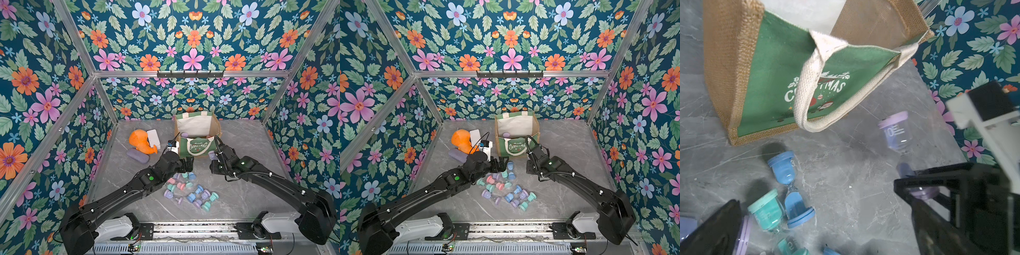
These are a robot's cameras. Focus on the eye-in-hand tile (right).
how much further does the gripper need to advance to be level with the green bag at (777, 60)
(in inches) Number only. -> 4.1
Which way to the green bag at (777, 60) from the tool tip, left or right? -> left
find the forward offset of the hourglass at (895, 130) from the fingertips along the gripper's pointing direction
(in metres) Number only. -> 0.123
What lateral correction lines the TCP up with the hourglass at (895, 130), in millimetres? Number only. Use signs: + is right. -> 84
